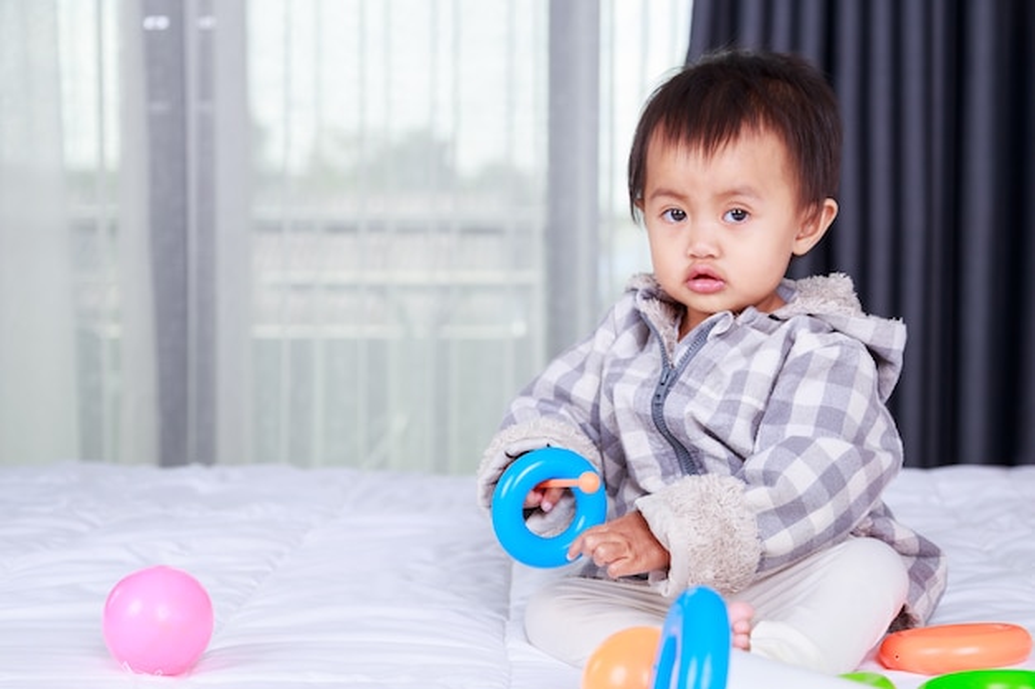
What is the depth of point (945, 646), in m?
1.023
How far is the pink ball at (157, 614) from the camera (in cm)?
97.3
